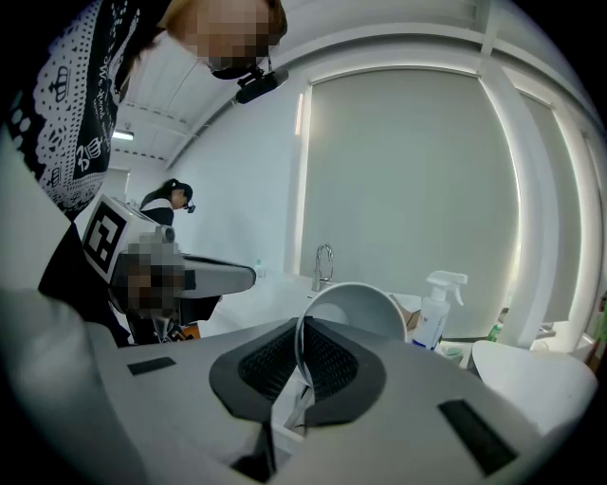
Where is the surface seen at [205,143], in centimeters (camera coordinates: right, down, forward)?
(-138.8, -146.4, 148.3)

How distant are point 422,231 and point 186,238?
8.466 ft

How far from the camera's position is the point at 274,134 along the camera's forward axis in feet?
2.945

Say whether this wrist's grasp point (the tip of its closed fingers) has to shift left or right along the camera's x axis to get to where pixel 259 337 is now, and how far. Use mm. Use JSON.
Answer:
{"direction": "left", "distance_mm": 19}

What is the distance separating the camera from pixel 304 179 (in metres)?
0.978

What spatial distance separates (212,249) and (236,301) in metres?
0.980

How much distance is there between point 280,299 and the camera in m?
0.681

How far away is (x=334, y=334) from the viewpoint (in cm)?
7.8

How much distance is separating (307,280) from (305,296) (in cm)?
12.1

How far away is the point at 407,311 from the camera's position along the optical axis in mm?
487

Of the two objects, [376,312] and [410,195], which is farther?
[410,195]

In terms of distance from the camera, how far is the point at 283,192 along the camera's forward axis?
0.871m

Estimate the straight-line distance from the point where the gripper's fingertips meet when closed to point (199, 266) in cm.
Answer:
10.9

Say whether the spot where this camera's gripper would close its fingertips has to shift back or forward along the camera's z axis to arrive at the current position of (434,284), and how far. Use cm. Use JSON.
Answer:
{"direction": "forward", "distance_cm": 12.2}

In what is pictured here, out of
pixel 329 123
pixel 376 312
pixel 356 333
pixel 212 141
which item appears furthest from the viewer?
pixel 212 141

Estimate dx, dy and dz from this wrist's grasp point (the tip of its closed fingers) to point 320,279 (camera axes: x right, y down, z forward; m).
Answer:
(0.086, 0.111, 0.606)

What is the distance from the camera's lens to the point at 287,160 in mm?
847

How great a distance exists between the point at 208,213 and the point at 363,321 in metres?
1.695

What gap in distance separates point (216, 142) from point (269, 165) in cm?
113.0

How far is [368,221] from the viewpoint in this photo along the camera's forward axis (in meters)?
0.797

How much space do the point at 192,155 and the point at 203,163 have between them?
696 millimetres

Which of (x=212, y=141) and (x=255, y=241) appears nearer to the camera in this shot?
(x=255, y=241)

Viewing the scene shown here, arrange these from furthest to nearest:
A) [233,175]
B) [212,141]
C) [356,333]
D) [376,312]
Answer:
1. [212,141]
2. [233,175]
3. [376,312]
4. [356,333]

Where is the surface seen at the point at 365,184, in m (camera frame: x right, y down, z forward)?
(0.373, -0.390, 0.788)

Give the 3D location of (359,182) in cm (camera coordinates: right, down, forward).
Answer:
(34.3, -40.8, 80.3)

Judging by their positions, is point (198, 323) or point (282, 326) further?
point (198, 323)

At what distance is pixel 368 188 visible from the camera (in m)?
0.782
